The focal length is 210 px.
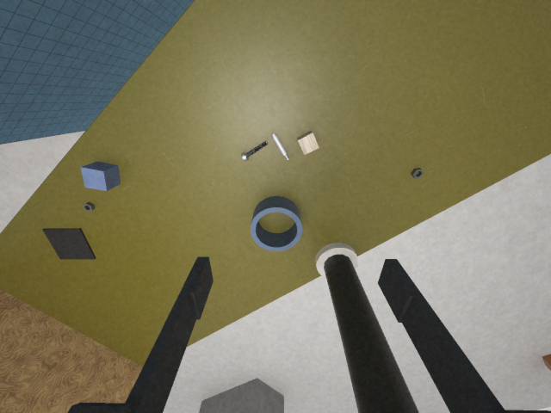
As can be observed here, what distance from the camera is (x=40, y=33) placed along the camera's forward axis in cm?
52.3

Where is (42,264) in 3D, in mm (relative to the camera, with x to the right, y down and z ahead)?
(-542, 135, 498)

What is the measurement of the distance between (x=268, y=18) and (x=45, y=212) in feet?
1.803

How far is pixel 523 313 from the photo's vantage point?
5.936 ft

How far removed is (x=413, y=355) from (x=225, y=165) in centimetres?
272.7

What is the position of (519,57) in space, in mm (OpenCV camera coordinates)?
(351, -215, 307)

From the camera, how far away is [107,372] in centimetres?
61.0

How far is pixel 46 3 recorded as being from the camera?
0.480 metres

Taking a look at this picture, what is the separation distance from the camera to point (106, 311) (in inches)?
22.39

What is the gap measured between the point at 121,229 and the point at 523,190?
80.75 inches

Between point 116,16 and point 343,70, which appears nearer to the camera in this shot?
point 343,70

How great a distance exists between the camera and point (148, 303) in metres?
0.551

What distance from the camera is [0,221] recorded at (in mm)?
1475

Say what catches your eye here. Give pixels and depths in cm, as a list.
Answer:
- nut (419, 173): 38.3 cm
- block (101, 175): 35.9 cm
- bolt (253, 151): 36.2 cm
- plug (280, 145): 35.8 cm
- cube (307, 142): 34.0 cm
- tile (70, 243): 46.4 cm

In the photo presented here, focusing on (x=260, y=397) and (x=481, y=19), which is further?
(x=260, y=397)

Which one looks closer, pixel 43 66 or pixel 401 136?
pixel 401 136

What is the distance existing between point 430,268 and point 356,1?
1.839 metres

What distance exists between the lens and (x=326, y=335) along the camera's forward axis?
1979mm
